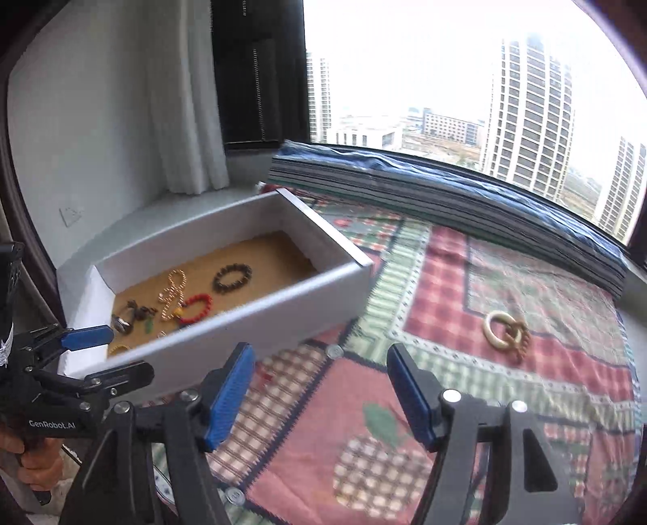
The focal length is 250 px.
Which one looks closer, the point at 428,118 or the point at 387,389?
the point at 387,389

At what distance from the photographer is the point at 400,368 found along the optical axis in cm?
9.9

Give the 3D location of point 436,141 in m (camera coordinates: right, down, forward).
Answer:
(0.357, -0.418, 0.612)

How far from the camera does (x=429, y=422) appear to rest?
0.219ft

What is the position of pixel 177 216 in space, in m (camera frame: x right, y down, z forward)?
(-0.486, -0.214, 0.733)

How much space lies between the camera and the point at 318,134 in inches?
31.07

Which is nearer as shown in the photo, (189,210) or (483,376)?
(483,376)

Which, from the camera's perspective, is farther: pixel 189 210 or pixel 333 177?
pixel 189 210

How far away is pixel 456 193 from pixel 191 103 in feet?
2.962

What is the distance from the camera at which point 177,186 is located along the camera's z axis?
0.884 m

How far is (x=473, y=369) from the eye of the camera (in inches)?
11.67

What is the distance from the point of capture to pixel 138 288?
453 millimetres

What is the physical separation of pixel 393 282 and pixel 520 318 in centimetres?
26.3

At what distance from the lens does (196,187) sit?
84.2 centimetres

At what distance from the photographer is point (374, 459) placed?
22.4 centimetres

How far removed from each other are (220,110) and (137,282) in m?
0.854

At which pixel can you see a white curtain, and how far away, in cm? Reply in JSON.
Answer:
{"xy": [194, 101], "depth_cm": 63.5}

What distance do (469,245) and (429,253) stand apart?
4.70 inches
